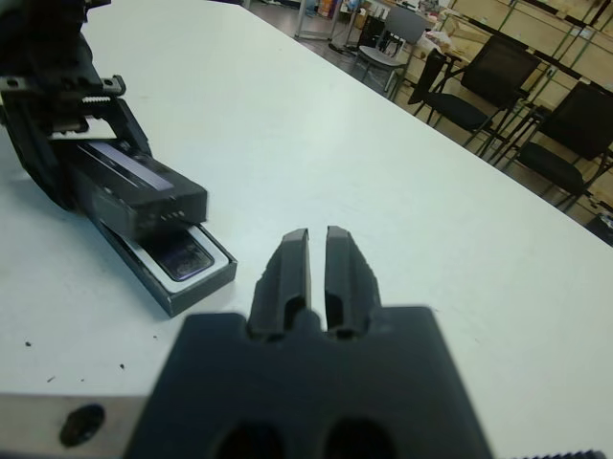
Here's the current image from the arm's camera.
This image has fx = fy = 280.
range to point 418,107 (m)	2.412
farther from camera (point 183,70 vs point 246,75)	point 246,75
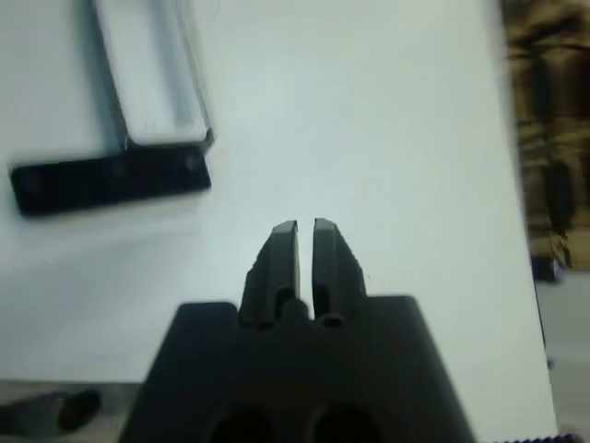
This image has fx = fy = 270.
range to point 526,45 (m)	1.738
farther from camera (point 277,25 vs point 53,270)	point 277,25
